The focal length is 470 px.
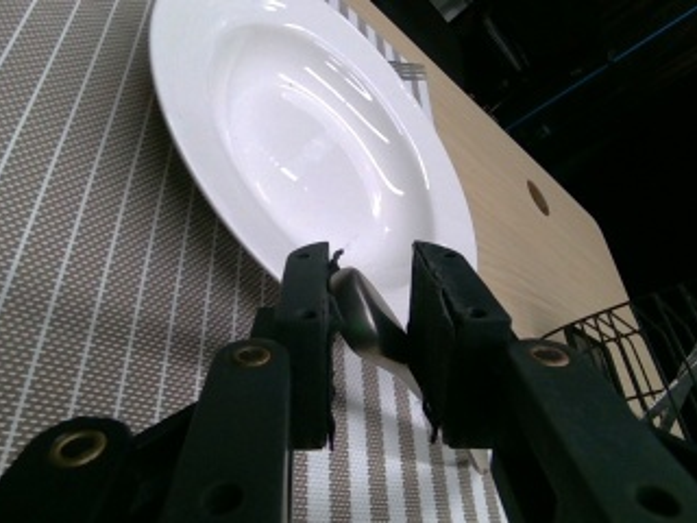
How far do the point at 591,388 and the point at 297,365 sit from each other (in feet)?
0.14

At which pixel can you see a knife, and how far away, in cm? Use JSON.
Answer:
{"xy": [367, 321], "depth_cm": 9.2}

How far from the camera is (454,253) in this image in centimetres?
10.1

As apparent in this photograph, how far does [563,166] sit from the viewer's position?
172.0 centimetres

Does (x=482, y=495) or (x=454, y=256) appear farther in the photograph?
(x=482, y=495)

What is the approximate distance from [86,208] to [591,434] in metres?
0.16

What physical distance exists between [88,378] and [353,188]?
17.9cm

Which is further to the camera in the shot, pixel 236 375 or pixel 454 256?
pixel 454 256

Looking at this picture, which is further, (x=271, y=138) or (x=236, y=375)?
(x=271, y=138)

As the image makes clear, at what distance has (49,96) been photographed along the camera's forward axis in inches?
6.57

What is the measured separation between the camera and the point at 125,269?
16.1cm

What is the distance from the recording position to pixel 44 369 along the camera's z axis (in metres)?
0.13

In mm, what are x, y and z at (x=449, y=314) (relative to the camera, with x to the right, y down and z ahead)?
(17, 9, 82)

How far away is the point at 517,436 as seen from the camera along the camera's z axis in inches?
2.85

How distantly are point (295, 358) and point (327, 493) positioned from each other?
0.13 metres

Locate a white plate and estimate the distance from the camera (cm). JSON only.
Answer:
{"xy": [306, 131], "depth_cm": 26.8}

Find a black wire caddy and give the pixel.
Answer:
(656,338)

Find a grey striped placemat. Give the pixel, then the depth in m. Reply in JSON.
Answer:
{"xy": [35, 219], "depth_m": 0.147}

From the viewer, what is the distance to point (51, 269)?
14.4 cm

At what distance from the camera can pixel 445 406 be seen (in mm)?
81

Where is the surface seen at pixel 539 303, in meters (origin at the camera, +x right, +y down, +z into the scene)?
(0.171, 0.038, 0.431)

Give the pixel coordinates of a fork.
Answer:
(406,73)
